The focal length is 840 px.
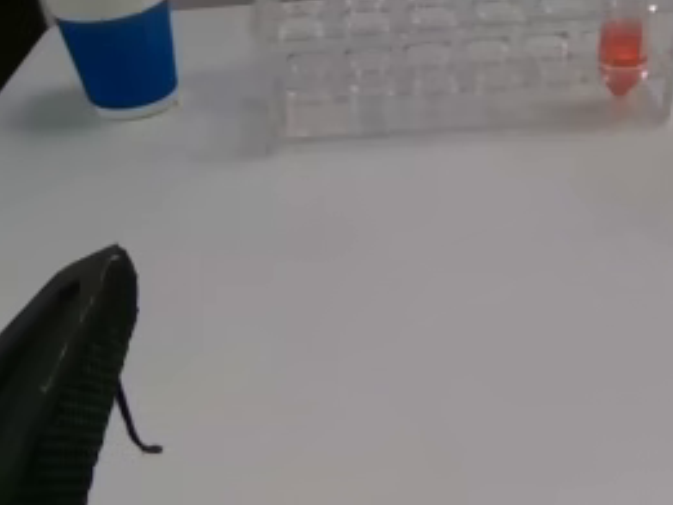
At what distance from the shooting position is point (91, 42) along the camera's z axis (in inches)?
20.31

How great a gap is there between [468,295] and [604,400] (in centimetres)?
8.3

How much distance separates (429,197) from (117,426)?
20.1cm

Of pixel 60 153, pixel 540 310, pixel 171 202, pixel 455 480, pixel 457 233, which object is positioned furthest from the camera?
pixel 60 153

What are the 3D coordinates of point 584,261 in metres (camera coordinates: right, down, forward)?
(0.117, 0.004, 0.388)

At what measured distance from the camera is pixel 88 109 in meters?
0.56

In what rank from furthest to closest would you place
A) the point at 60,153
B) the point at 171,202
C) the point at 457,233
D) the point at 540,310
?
the point at 60,153 > the point at 171,202 > the point at 457,233 > the point at 540,310

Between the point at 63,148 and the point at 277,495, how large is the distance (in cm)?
31.1

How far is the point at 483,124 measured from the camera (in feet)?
1.62

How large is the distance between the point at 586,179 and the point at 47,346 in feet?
1.27

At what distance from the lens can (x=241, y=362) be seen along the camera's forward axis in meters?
0.36

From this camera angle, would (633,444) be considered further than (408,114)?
No

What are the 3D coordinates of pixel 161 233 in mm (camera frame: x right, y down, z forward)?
(-90, -9, 439)

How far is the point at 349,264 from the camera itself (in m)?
0.40

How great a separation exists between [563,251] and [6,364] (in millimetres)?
335

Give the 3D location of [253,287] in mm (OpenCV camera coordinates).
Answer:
(-38, 17, 397)

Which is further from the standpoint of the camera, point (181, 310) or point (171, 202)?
point (171, 202)

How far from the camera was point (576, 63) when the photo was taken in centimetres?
47.7

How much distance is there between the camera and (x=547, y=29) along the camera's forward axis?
0.47 meters

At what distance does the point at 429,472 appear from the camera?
0.30 meters

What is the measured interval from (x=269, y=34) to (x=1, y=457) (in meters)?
0.42

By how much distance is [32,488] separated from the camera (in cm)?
8.4

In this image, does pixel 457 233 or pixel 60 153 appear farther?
pixel 60 153
